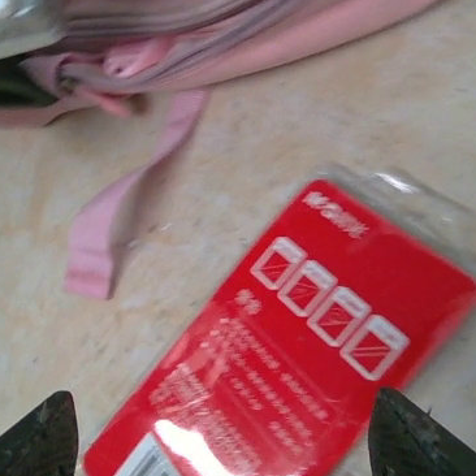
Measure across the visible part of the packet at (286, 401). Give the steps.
True span ≈ 7.8 cm
Edges: (194, 321), (346, 453)
Span in the image = √((346 - 194)² + (453 - 321)²) = 201 px
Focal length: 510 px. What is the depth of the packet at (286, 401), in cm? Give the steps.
Depth = focal length · true span / span in the image = 510 · 7.8 / 201 = 19.8 cm
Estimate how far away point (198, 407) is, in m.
0.195
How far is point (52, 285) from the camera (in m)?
0.285
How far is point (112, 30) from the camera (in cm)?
25.2
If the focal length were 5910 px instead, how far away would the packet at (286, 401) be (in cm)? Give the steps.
Depth = focal length · true span / span in the image = 5910 · 7.8 / 201 = 229.3 cm
